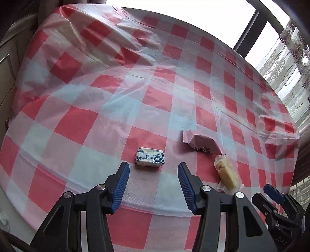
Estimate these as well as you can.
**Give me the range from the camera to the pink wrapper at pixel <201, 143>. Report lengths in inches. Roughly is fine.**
7

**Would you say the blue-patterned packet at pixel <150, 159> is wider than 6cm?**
No.

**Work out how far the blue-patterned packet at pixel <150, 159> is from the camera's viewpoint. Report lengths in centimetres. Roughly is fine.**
14

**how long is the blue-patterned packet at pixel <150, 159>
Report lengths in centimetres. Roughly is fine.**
4

